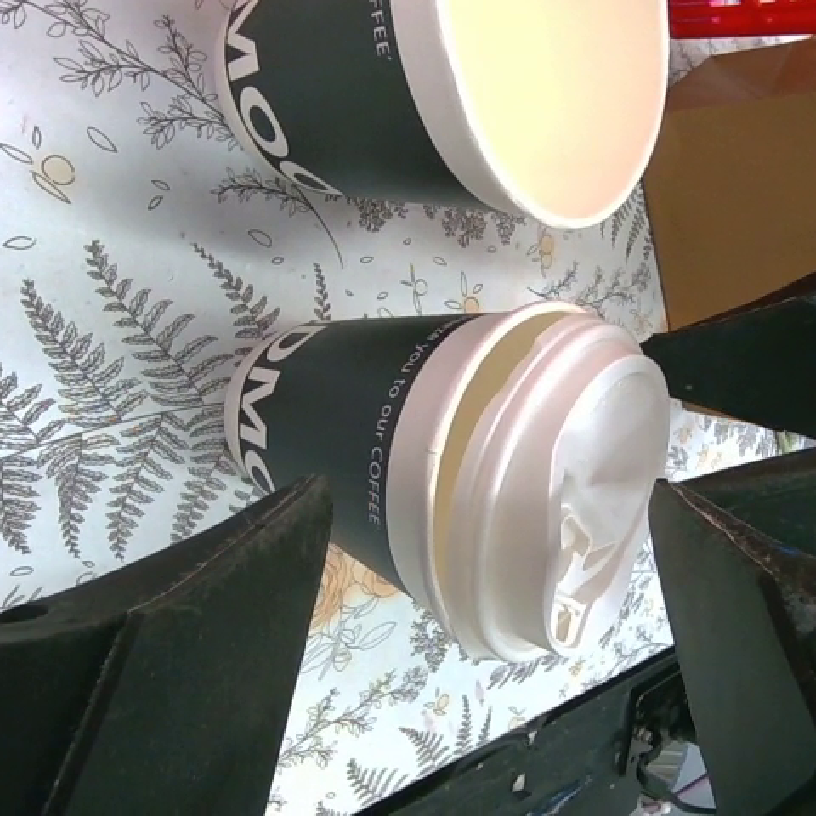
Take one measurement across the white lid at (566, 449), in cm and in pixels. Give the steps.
Physical size ≈ 8.2 cm
Edge pixels: (514, 658), (599, 318)
Size in pixels = √((599 - 514)² + (658 - 318)²) = 350 px
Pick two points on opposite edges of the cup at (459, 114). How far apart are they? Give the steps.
Physical size ≈ 12.5 cm
Edge pixels: (225, 114), (660, 114)
Size in pixels = 660 - 225 = 435 px
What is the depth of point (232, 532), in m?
0.106
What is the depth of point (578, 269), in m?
0.354
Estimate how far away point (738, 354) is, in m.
0.199
